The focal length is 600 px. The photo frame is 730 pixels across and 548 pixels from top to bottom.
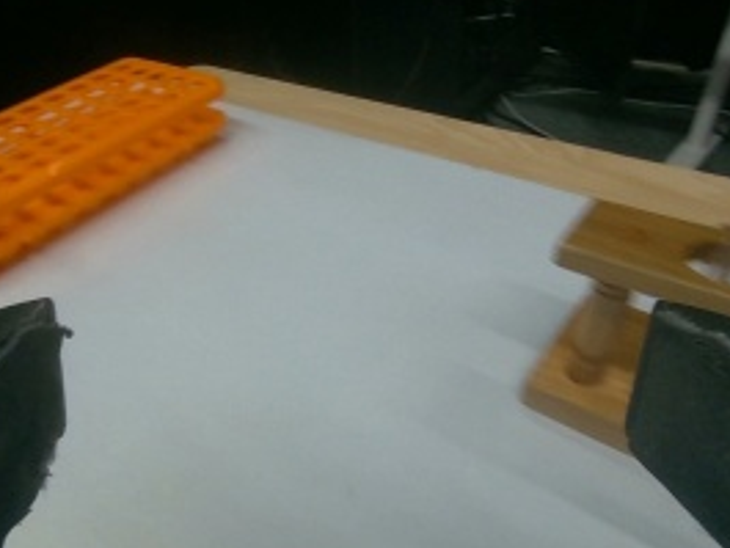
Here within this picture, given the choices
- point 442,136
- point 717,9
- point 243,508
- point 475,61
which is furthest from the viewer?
point 475,61

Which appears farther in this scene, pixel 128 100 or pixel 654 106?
pixel 654 106

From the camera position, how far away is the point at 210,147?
0.463 meters

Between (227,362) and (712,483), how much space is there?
0.236 metres

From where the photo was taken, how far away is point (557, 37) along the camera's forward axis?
1.990m

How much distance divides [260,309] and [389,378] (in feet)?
0.269

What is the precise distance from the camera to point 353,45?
59.95 inches

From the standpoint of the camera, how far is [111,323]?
1.018 feet

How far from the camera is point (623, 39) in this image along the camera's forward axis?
1.560m

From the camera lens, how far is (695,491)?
0.082 metres

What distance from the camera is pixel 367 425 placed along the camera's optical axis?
257mm

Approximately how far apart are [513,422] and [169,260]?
21.5cm

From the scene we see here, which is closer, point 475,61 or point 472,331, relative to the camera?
point 472,331

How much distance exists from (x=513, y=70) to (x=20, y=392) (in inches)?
81.53

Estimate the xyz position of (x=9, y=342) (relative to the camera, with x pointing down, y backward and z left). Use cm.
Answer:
(0.8, -6.8, 4.4)

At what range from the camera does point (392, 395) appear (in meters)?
0.270

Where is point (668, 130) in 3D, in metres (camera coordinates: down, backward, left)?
(-0.385, -1.748, -0.807)

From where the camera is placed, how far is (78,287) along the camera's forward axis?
0.335 m

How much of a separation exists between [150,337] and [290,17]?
1401 mm

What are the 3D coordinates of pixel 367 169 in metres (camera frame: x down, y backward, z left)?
(-0.073, -0.423, -0.001)

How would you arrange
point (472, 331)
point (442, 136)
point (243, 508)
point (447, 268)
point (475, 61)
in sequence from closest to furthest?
point (243, 508), point (472, 331), point (447, 268), point (442, 136), point (475, 61)

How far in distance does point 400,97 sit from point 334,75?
182 millimetres
